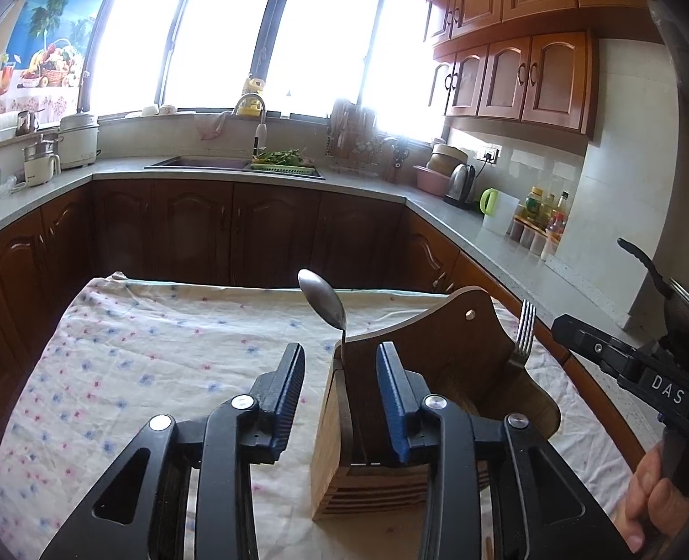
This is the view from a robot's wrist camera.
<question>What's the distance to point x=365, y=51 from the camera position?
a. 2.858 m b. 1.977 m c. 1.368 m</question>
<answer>c.</answer>
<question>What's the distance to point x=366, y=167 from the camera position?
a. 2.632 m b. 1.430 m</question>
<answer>b.</answer>
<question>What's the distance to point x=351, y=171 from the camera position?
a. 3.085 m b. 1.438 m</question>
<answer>b.</answer>
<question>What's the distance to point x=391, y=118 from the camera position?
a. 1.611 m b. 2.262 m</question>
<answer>a.</answer>
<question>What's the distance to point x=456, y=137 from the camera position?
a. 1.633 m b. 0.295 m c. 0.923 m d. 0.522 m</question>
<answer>a.</answer>
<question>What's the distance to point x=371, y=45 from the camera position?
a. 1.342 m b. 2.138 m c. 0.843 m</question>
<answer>a.</answer>
